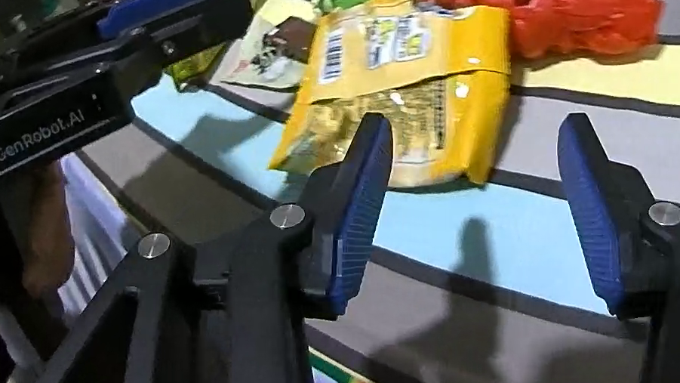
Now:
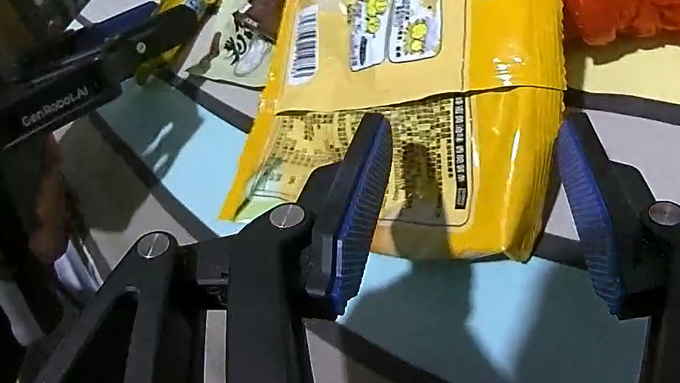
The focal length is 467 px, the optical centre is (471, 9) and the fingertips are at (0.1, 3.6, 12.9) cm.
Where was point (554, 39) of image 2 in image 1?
[502, 46]
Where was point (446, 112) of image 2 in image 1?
[432, 90]
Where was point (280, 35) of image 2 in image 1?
[313, 51]
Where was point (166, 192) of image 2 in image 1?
[205, 164]
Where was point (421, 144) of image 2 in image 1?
[414, 113]
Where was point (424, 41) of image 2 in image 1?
[419, 47]
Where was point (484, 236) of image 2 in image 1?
[454, 162]
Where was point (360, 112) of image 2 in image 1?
[373, 97]
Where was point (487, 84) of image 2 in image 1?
[459, 69]
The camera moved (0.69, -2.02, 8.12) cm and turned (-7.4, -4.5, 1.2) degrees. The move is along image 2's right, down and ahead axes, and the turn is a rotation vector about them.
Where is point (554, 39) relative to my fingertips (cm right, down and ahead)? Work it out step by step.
In image 1: (502, 46)
Lens distortion: small
Without the rotation = (502, 46) rotated by (7.4, 4.5, -1.2) degrees = (539, -15)
Parallax in y = -15 - 39 = -54 px
Pixels from centre = -15 - 9 = -24 px
Depth = (focal length * move down - pixels from centre * move ahead) / parallax = (467 * (-2.02) - (-24) * 8.12) / (-54) = (-943.34 - (-194.88)) / (-54) = -748.46 / (-54) = 13.9 cm
Right of the camera = (x - centre x) * depth / focal length = (554 - 471) * 13.9 / 467 = 2.5 cm
Down from the camera = (y - centre y) * depth / focal length = (39 - 9) * 13.9 / 467 = 0.9 cm
From the fingertips = (right, down, depth) - fingertips = (2.5, 0.9, 13.9) - (0.1, 3.6, 12.9) = (2.4, -2.7, 1.0) cm
Between the fingers? no
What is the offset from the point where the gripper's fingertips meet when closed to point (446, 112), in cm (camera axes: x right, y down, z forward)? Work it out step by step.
In image 1: (432, 90)
Lens distortion: small
Without the rotation = (432, 90) rotated by (7.4, 4.5, -1.2) degrees = (470, 29)
Parallax in y = 29 - 112 = -83 px
Pixels from centre = 29 - 9 = 20 px
Depth = (focal length * move down - pixels from centre * move ahead) / parallax = (467 * (-2.02) - 20 * 8.12) / (-83) = (-943.34 - 162.4) / (-83) = -1105.74 / (-83) = 13.3 cm
Right of the camera = (x - centre x) * depth / focal length = (446 - 471) * 13.3 / 467 = -0.7 cm
Down from the camera = (y - centre y) * depth / focal length = (112 - 9) * 13.3 / 467 = 2.9 cm
From the fingertips = (right, down, depth) - fingertips = (-0.7, 2.9, 13.3) - (0.1, 3.6, 12.9) = (-0.8, -0.7, 0.4) cm
Between the fingers? maybe
